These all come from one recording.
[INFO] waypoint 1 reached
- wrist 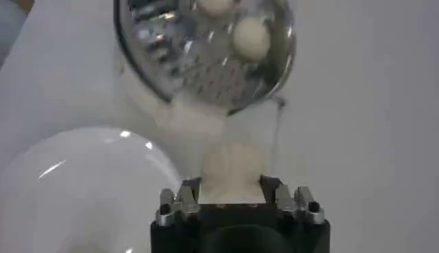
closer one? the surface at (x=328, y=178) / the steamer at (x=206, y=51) The steamer at (x=206, y=51)
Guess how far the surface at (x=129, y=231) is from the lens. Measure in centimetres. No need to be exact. Around 42 cm
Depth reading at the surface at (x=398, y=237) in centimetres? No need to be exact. Around 79 cm
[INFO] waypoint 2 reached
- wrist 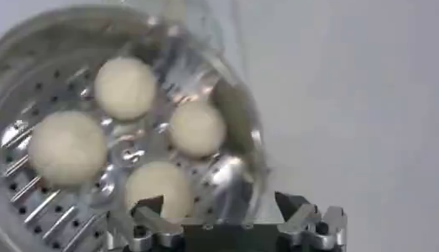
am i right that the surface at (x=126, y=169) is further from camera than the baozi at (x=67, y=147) Yep
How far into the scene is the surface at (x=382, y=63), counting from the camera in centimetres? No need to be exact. Around 40 cm
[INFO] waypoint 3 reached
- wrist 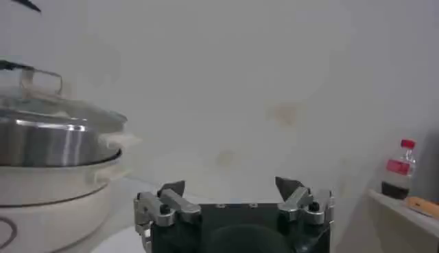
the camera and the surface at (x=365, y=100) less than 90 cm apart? Yep
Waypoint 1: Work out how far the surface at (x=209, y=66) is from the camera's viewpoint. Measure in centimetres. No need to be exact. Around 39 cm
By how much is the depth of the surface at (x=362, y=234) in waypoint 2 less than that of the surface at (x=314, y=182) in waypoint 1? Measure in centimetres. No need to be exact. 25 cm
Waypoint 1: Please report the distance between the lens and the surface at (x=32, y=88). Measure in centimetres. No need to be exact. Around 38 cm
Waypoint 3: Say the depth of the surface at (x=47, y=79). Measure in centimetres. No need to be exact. Around 74 cm
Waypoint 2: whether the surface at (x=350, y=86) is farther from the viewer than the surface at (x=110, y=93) Yep
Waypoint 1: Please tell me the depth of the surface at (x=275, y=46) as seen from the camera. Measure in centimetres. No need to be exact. Around 42 cm
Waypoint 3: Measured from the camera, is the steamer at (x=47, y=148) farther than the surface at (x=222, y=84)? Nope
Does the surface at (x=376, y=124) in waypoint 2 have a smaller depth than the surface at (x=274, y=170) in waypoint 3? Yep
